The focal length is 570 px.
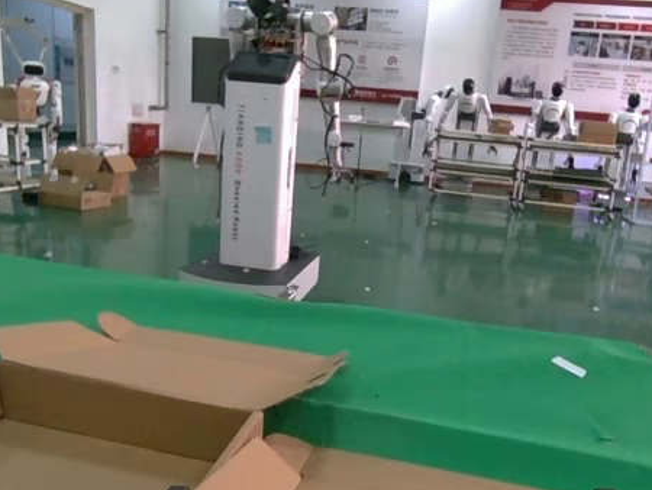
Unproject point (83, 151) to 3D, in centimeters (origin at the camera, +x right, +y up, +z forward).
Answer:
(-213.6, 82.2, 510.4)

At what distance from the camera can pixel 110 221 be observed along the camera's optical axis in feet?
14.63

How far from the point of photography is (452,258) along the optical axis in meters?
4.02

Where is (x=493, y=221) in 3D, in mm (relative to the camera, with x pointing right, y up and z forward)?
(1554, 221, 5226)

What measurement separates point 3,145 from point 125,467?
217.48 inches

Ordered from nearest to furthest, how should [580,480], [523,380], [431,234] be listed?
[580,480] < [523,380] < [431,234]

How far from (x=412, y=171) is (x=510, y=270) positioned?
278.2 centimetres

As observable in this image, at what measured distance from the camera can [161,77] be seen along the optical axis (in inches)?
280.08

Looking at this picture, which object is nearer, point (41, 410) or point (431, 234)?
point (41, 410)

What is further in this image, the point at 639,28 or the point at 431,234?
the point at 639,28

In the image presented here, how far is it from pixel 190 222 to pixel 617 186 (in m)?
4.16

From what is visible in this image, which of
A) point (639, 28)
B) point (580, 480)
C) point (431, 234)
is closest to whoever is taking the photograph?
point (580, 480)

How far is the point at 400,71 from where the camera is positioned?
21.126 ft

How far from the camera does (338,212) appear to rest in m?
5.12

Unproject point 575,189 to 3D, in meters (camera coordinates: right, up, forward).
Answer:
(2.596, 0.580, 5.806)

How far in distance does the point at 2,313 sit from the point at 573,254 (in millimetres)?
4251

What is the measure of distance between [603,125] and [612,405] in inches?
230.98

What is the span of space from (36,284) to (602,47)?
6473mm

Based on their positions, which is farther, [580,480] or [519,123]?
[519,123]

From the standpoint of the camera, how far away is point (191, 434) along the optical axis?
45.6cm

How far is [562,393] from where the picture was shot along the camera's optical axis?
0.58 meters

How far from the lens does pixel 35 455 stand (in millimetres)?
451

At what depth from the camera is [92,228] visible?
4233 mm
